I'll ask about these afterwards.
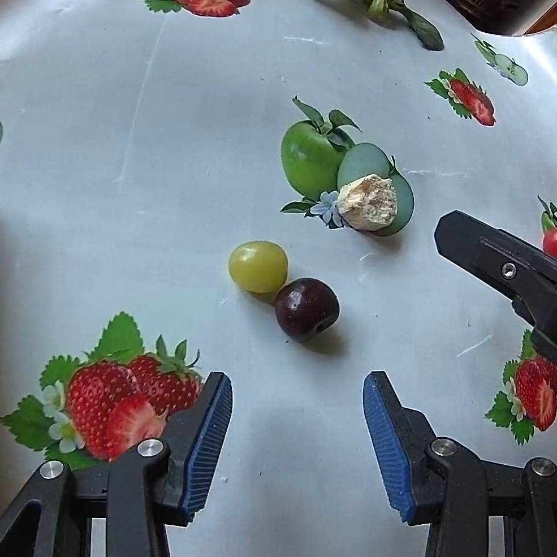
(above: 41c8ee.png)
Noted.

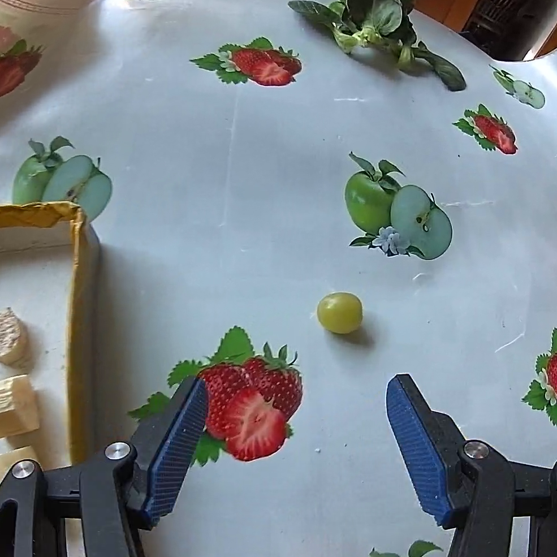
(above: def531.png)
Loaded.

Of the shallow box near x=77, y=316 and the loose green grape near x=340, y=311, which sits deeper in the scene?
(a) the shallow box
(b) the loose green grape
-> b
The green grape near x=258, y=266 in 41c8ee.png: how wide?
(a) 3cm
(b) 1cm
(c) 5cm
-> a
